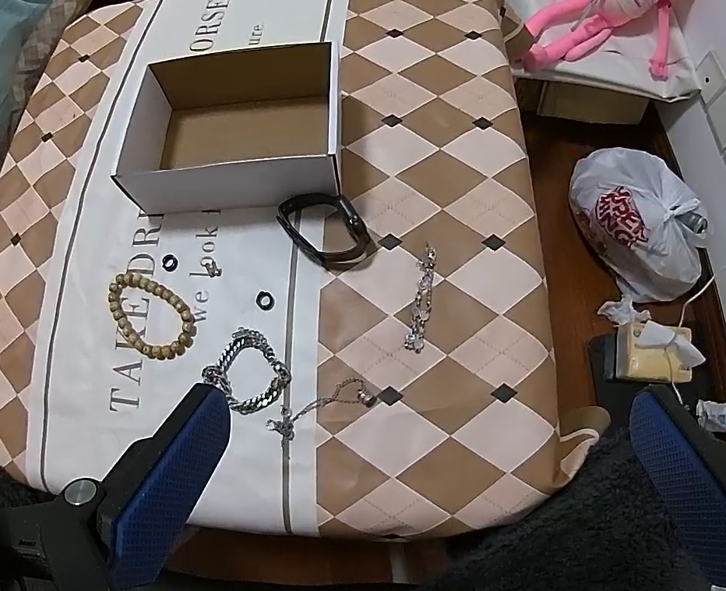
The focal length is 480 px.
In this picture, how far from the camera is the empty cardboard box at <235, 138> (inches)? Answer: 16.4in.
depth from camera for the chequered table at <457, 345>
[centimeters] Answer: 35.4cm.
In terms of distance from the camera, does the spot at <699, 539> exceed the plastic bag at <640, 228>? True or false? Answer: False.
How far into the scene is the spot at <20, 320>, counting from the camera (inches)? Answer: 14.8in.
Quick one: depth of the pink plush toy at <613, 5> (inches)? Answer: 27.7in.
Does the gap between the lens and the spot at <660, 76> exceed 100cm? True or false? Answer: False.
